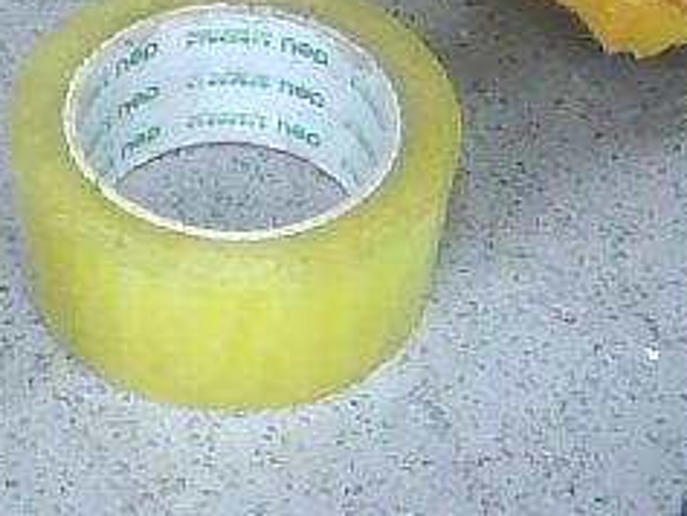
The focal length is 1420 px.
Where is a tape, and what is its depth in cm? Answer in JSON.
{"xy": [192, 314], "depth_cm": 31.8}
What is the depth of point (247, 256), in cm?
31.5
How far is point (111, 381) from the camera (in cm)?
35.0
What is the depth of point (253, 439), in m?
0.343
